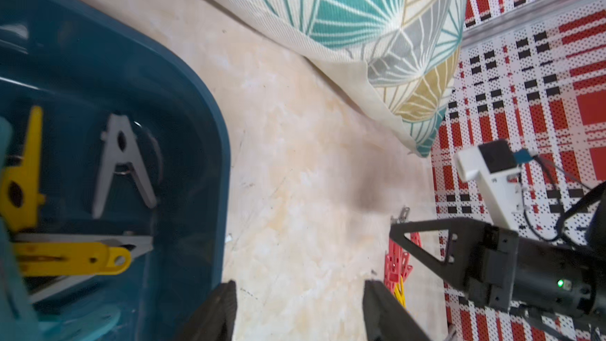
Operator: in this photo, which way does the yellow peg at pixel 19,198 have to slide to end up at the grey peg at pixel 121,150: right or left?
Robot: right
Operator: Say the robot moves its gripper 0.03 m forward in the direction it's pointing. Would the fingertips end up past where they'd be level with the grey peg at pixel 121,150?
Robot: No.
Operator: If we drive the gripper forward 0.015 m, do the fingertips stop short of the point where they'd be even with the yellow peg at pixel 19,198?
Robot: Yes.
